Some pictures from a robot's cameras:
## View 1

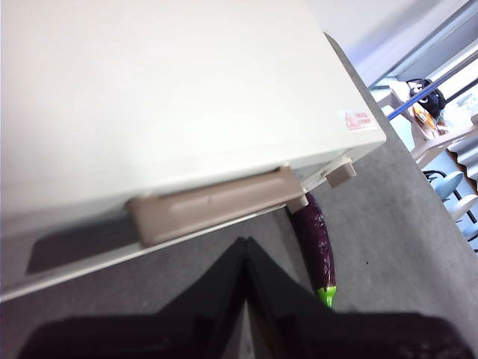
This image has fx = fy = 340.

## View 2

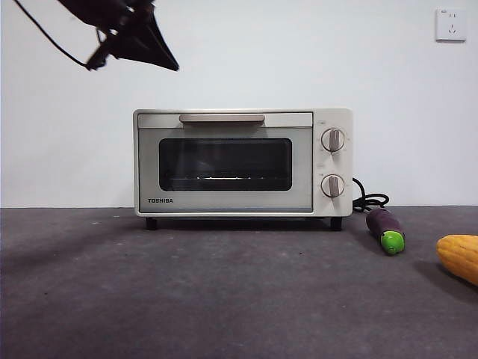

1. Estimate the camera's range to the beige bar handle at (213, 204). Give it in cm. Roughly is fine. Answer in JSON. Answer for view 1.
{"estimate_cm": 21}
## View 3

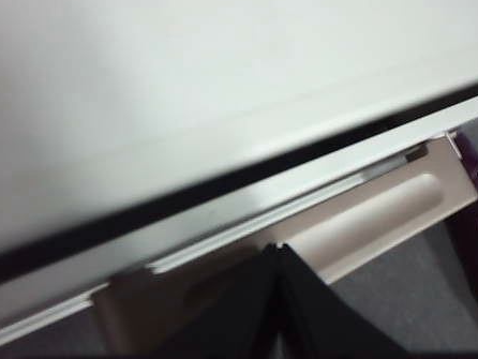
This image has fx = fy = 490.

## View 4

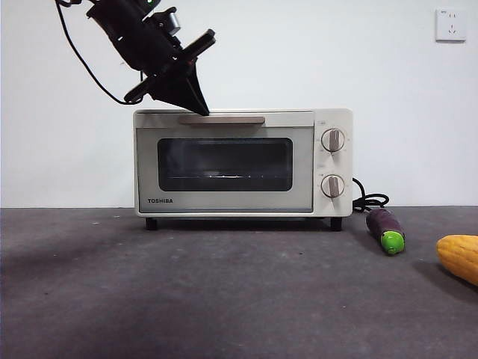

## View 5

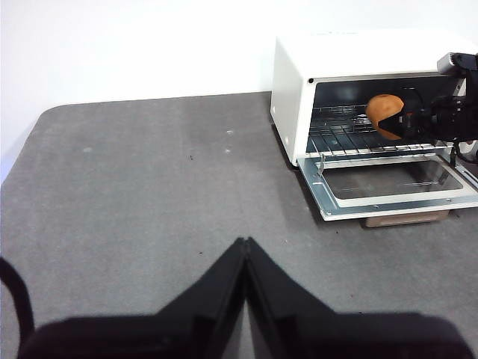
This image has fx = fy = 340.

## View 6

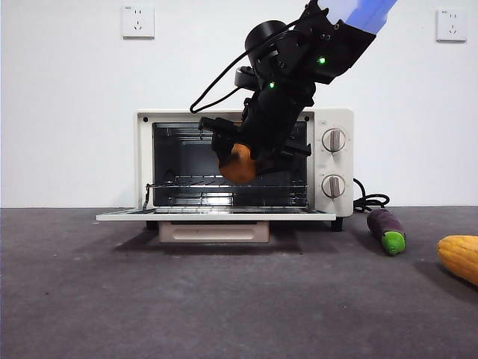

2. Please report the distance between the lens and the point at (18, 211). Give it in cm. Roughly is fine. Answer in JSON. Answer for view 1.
{"estimate_cm": 15}
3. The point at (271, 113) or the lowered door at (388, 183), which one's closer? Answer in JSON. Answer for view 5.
{"estimate": "lowered door at (388, 183)"}
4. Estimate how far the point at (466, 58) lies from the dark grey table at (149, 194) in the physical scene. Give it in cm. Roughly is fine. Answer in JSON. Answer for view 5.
{"estimate_cm": 53}
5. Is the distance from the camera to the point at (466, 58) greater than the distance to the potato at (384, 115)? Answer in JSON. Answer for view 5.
{"estimate": false}
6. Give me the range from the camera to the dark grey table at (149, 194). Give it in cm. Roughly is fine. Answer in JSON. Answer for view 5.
{"estimate_cm": 60}
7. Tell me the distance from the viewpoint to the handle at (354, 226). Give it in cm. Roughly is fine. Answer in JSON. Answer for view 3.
{"estimate_cm": 15}
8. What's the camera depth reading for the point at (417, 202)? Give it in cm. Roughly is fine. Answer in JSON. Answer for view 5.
{"estimate_cm": 53}
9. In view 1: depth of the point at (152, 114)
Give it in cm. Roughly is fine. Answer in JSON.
{"estimate_cm": 21}
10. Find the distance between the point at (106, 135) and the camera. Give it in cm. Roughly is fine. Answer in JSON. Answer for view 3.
{"estimate_cm": 12}
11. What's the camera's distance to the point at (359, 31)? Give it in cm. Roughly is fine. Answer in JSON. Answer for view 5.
{"estimate_cm": 68}
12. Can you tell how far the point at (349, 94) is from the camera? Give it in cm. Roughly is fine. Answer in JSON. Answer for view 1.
{"estimate_cm": 35}
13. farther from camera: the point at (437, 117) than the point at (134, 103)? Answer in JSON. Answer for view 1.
{"estimate": true}
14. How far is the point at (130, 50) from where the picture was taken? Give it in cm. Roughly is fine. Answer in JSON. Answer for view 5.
{"estimate_cm": 80}
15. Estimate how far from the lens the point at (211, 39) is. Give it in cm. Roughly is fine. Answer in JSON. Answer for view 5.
{"estimate_cm": 82}
